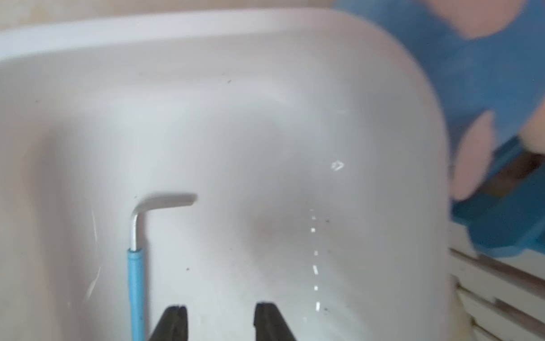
Q1. camera to pixel <176, 184> distance pls
Measure in centimetres. Digits only.
A1. 13.3

Q2. How far apart are pixel <326, 232> and pixel <197, 269> in real space, point to point, in centimetres? Digits only.
A2. 6.8

Q3. Would pixel <335, 271> be more than 30 cm from the camera in this shot?
A3. No

Q4. how far is pixel <512, 290> from pixel <176, 184> in real life
Measure in centimetres. Digits only.
A4. 18.2

Q5. Which of these two is further from the camera: pixel <197, 269>, pixel <512, 290>?
A5. pixel <512, 290>

